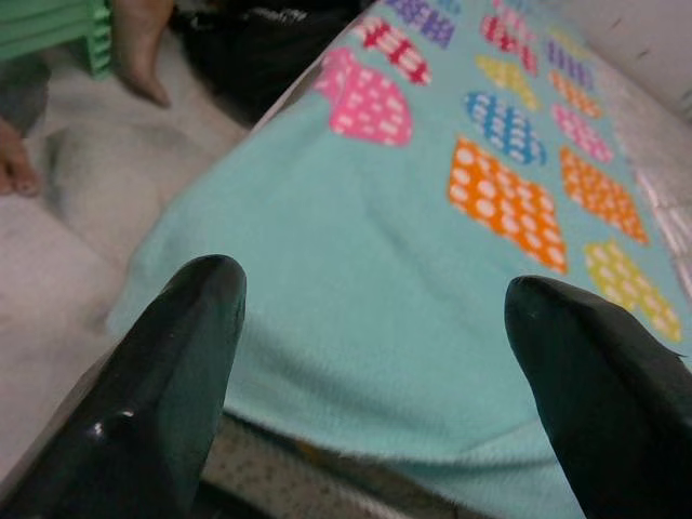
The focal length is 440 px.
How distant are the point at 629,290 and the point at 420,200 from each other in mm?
262

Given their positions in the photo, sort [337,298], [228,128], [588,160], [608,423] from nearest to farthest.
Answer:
[608,423], [337,298], [588,160], [228,128]

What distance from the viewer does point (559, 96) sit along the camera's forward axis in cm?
77.0

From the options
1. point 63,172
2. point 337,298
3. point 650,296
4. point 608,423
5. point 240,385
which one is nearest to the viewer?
point 608,423

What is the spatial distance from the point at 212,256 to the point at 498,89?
0.631 metres

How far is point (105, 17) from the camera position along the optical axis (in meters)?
0.786

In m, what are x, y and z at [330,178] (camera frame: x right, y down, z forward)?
(-0.015, -0.059, 0.314)

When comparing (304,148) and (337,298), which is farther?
(304,148)

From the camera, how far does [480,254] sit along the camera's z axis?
352mm

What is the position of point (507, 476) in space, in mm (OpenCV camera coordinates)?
(85, 117, 242)

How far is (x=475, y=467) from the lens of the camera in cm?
23.2

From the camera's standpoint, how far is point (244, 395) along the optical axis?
0.719 ft

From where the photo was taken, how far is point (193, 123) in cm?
90.1

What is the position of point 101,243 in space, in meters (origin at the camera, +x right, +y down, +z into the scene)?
(-0.401, -0.029, 0.702)

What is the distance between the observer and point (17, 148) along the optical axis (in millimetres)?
673

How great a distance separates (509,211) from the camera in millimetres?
422

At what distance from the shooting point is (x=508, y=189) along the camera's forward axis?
17.73 inches

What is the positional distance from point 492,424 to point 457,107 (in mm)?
383

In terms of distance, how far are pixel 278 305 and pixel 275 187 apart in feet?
0.283

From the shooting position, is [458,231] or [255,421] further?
[458,231]

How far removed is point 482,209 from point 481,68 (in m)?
0.352

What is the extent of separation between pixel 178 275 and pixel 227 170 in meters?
0.193

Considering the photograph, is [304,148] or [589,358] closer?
[589,358]
